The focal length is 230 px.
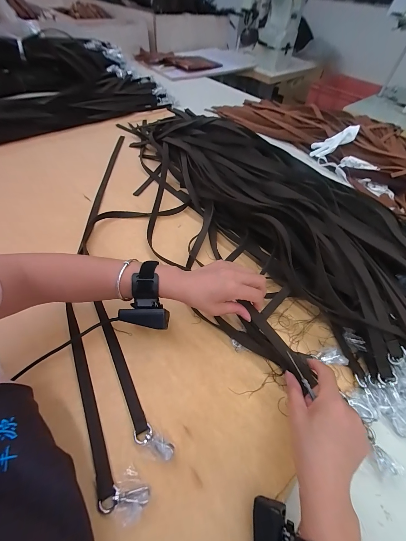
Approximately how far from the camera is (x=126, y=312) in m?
0.336

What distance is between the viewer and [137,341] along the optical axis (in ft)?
1.213

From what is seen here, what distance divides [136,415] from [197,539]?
0.137 metres

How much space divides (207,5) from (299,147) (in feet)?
4.755

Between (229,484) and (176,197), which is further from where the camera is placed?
(176,197)

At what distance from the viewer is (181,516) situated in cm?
24.9

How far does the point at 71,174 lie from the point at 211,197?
1.651 feet

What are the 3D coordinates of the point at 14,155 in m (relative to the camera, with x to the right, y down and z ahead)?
(-0.581, -0.353, 0.709)

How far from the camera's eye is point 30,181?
70.6 cm

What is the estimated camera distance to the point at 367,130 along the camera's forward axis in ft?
2.469

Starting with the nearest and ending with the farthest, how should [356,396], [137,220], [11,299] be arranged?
1. [11,299]
2. [356,396]
3. [137,220]

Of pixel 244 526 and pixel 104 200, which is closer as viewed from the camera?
pixel 244 526

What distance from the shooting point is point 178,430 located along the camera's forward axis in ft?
0.989

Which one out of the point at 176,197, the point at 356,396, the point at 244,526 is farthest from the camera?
the point at 176,197

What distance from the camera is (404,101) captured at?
1160 mm

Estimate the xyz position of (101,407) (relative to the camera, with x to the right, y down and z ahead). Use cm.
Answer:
(-13.6, 18.5, 31.0)

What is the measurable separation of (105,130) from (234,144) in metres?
0.535

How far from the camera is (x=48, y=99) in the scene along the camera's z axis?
2.719ft

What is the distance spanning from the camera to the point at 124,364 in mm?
346

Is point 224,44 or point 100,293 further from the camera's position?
point 224,44

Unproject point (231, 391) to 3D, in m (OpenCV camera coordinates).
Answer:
(0.041, 0.175, 0.332)

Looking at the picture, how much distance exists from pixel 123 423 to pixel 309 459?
222 millimetres

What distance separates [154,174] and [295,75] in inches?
60.75
